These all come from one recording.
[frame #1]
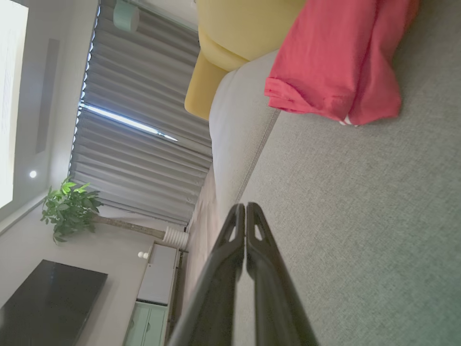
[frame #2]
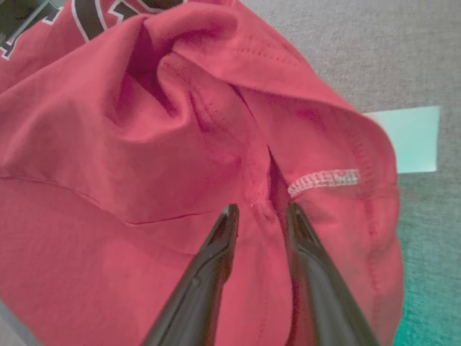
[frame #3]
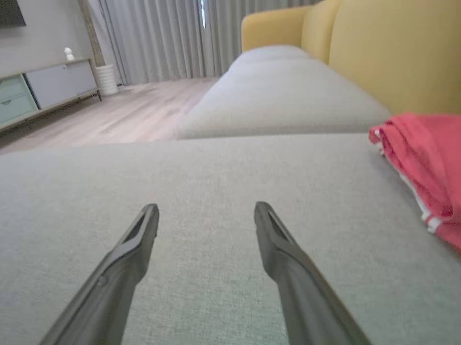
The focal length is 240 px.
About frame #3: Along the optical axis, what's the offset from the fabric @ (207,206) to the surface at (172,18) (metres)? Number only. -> 3.03
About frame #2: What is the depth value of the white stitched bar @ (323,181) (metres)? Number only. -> 0.10
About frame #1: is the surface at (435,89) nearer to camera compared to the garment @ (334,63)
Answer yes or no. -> Yes.
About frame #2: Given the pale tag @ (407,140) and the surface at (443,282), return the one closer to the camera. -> surface at (443,282)
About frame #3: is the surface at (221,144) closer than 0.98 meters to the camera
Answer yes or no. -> Yes.
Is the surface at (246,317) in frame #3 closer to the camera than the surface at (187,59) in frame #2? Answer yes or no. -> No.
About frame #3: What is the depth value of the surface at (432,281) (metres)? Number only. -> 0.17
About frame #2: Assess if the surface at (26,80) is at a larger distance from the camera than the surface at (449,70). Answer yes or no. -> Yes.
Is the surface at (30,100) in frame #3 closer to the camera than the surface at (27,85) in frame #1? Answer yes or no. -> Yes.
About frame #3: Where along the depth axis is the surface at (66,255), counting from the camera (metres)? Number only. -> 0.20
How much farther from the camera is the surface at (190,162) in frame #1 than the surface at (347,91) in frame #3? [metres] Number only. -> 3.19
